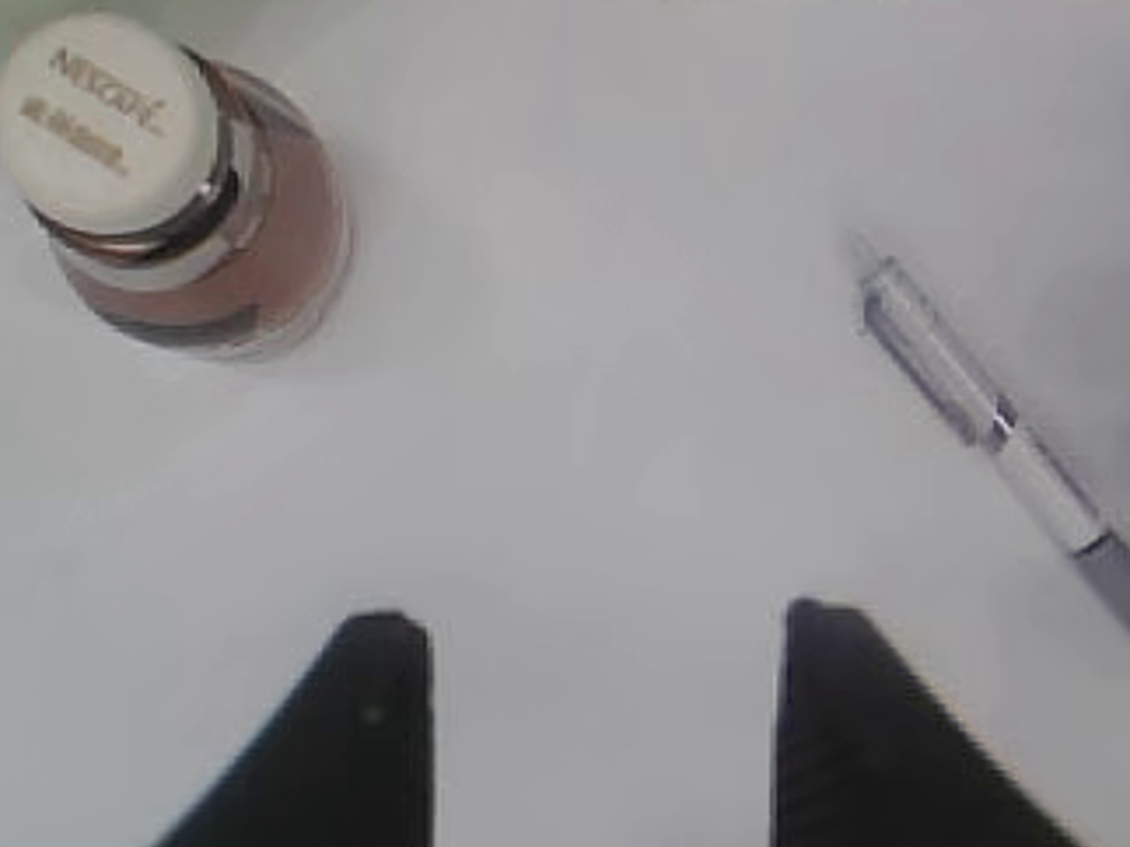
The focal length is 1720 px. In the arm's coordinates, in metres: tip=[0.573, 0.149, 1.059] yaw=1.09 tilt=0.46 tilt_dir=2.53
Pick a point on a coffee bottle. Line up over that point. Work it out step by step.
Coffee bottle: pixel (166, 180)
Going straight down, the gripper lands at: (502, 523)
Gap right in the picture ≈ -0.055 m
Gap up in the picture ≈ 0.058 m
Picture right, in the arm's axes = (cos(yaw), sin(yaw)) = (cos(1.09), sin(1.09)) = (0.462, 0.887)
Picture up, in the arm's axes = (-sin(yaw), cos(yaw)) = (-0.887, 0.462)
Move = gap right × picture right + gap up × picture up = -0.055 × (0.462, 0.887) + 0.058 × (-0.887, 0.462) = (-0.077, -0.022) m
New position = tip + move = (0.573, 0.149) + (-0.077, -0.022) = (0.496, 0.127) m
Length of the move = √((-0.077)² + (-0.022)²) = 0.080 m
Lined up already (within 0.02 m)? 0.080 ≥ 0.02, so no
